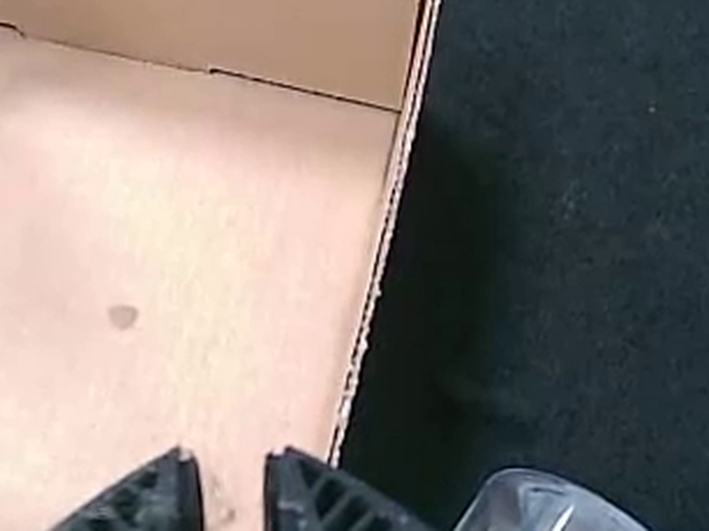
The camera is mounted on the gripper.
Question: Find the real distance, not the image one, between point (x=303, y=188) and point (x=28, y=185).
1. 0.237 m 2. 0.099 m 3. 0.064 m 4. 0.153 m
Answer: 3. 0.064 m

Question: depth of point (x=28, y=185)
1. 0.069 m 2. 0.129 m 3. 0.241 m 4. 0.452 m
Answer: 3. 0.241 m

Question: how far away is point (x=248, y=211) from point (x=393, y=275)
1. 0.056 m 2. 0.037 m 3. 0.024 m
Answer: 2. 0.037 m

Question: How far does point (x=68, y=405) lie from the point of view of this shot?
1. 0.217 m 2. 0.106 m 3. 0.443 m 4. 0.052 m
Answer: 1. 0.217 m

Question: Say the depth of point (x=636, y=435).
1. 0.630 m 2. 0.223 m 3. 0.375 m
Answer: 2. 0.223 m

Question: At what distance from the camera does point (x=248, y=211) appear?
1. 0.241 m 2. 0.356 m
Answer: 1. 0.241 m

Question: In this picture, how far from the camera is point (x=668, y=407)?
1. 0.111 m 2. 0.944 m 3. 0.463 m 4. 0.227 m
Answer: 4. 0.227 m

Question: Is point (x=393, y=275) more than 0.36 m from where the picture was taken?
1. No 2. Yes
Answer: 1. No

